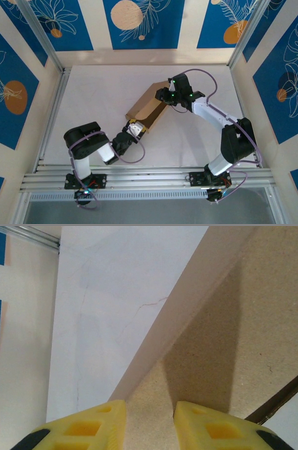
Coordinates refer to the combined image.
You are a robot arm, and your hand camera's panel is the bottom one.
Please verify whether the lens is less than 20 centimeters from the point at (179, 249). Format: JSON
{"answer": false}
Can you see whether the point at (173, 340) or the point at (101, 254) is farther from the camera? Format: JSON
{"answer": "point at (101, 254)"}
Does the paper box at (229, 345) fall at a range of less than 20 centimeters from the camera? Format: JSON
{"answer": true}
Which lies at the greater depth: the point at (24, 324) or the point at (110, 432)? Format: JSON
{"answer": "point at (24, 324)"}
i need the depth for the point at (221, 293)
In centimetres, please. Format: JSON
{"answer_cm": 7.4}
